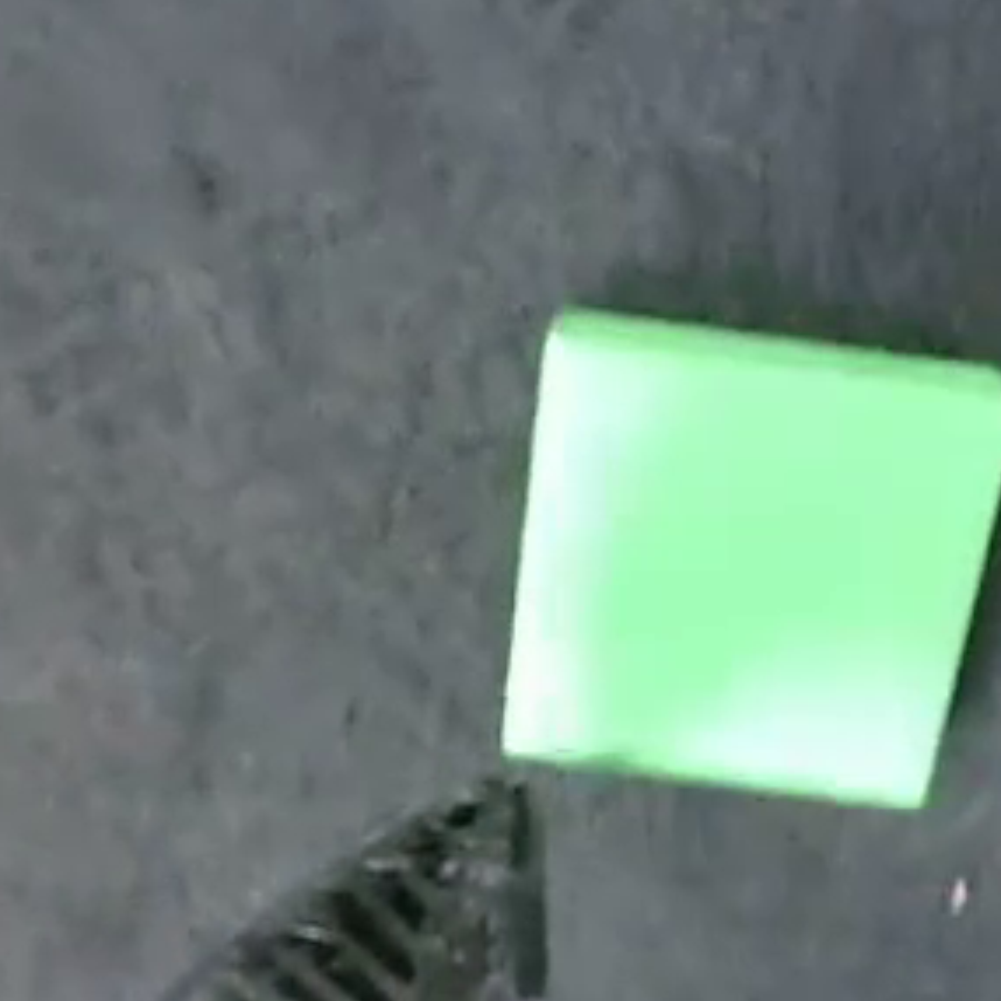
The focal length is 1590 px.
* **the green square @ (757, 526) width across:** 0.034 m
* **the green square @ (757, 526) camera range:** 0.119 m
